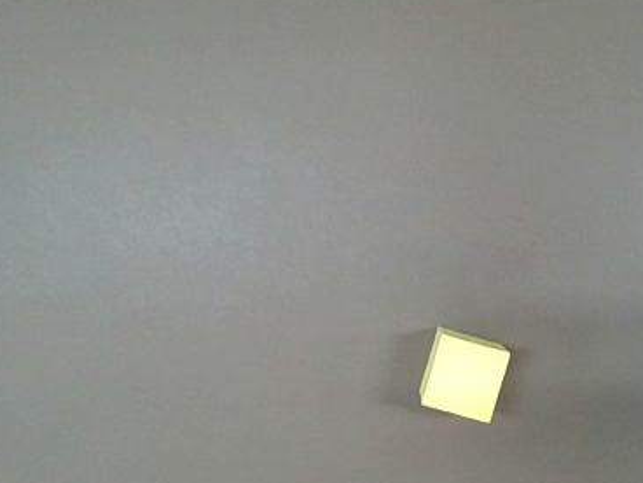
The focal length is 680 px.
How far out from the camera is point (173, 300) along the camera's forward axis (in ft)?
2.120

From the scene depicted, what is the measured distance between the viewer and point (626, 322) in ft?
1.960

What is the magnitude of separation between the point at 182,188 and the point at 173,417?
21.5 cm

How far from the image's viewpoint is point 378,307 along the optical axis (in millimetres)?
624

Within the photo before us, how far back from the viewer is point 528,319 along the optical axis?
0.608 metres

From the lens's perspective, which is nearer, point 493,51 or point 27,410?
point 493,51

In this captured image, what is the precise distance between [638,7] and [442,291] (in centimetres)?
31.2

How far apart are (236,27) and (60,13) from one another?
0.165m

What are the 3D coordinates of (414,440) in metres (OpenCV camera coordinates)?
(0.087, 0.186, 0.617)

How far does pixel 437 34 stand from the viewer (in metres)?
0.624

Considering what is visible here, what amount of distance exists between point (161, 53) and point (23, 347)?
0.305 metres

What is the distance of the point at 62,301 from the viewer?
0.659 m

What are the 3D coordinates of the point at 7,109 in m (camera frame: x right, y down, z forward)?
(-0.291, -0.121, 0.668)

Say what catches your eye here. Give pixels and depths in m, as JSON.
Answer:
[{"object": "loose yellow cube", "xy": [465, 375], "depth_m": 0.553}]

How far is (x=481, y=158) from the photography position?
61.7cm

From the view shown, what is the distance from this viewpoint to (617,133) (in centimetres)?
60.3

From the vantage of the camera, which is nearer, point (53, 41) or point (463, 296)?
point (463, 296)
